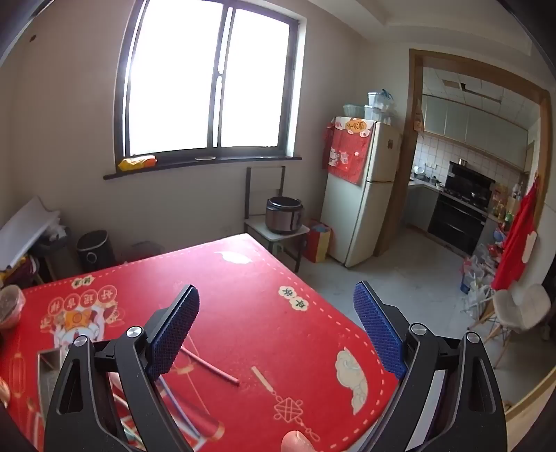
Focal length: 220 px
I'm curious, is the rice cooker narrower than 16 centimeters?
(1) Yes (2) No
(2)
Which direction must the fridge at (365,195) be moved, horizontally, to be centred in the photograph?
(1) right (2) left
(2)
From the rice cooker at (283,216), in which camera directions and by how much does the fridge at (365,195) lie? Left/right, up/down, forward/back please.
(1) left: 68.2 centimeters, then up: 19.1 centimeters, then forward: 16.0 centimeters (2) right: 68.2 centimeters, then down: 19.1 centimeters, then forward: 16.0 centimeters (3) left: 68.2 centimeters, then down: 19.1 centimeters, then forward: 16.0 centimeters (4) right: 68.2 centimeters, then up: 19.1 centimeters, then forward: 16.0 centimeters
(4)
